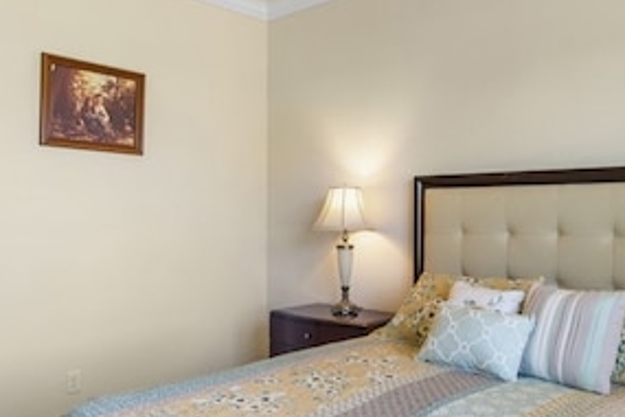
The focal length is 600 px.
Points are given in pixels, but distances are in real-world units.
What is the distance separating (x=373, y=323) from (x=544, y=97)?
1485mm

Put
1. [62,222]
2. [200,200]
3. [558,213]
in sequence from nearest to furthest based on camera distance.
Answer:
[558,213] < [62,222] < [200,200]

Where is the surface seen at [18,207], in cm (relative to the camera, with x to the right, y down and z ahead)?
(-150, 0, 319)

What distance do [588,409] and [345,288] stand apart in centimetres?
190

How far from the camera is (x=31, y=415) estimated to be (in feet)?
10.6

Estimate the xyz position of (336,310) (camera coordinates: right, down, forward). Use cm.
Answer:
(15, 62, 361)

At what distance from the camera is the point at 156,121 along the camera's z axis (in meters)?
3.80

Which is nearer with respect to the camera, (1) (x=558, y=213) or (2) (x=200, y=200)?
(1) (x=558, y=213)

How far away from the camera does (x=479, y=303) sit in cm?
248

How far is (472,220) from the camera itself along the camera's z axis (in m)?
3.09

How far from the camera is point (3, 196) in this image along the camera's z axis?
3.14m

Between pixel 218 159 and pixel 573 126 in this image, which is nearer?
pixel 573 126

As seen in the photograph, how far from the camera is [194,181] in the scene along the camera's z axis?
3992 millimetres

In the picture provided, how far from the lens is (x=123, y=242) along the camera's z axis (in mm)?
3632

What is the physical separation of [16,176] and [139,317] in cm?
107

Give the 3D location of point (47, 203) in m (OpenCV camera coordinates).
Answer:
(-1.41, -0.03, 3.30)

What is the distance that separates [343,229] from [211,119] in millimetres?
1237

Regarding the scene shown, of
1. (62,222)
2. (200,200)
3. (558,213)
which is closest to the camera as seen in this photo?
(558,213)

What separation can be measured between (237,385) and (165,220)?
1951 mm

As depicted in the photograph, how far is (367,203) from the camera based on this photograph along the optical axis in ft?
12.3

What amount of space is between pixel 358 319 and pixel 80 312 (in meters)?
1.56

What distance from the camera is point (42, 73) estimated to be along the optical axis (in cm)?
326
